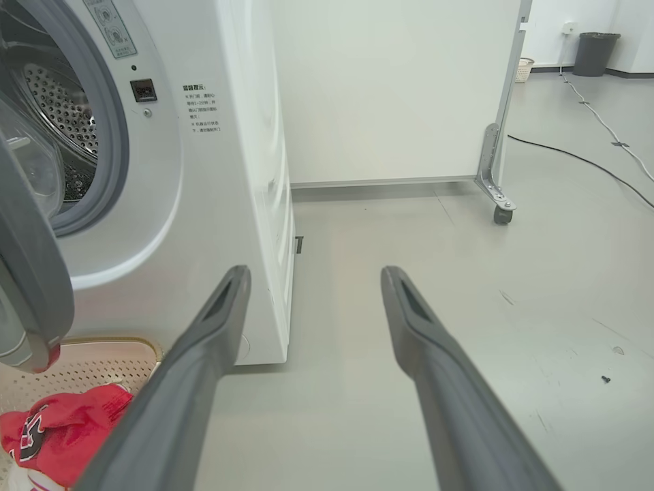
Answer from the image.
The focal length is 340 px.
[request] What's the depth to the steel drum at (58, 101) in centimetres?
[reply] 66.5 centimeters
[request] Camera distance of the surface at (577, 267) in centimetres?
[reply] 80.6 centimeters
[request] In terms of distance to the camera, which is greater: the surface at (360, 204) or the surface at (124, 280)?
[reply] the surface at (360, 204)
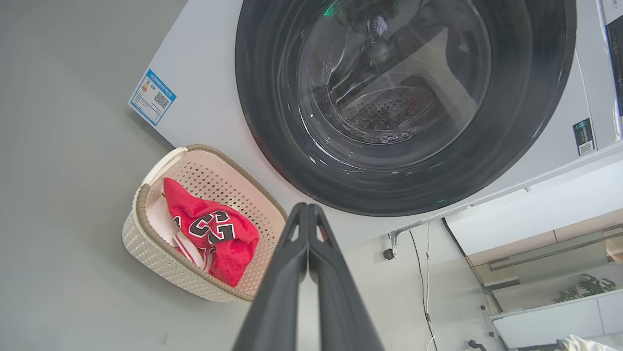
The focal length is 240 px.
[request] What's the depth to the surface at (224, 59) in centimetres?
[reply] 39.7 centimeters
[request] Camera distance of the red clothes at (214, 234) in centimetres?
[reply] 40.6 centimeters
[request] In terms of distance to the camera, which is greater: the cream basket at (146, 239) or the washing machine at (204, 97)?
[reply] the washing machine
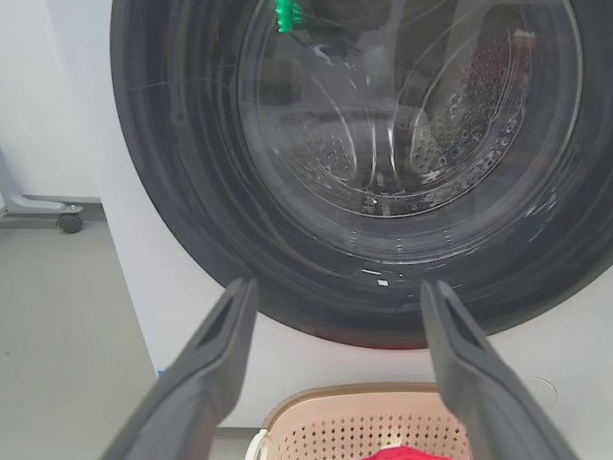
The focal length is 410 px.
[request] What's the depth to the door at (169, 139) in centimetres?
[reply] 36.6 centimeters
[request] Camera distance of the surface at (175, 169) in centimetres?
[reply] 37.8 centimeters
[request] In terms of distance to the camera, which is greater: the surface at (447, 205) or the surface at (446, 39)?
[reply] the surface at (447, 205)
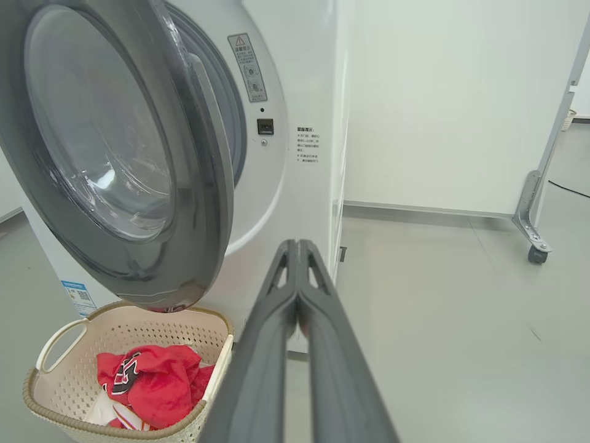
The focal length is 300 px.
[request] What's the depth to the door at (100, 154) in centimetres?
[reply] 48.9 centimeters
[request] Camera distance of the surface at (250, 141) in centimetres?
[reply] 42.0 centimeters
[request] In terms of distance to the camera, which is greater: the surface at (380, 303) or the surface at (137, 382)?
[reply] the surface at (380, 303)
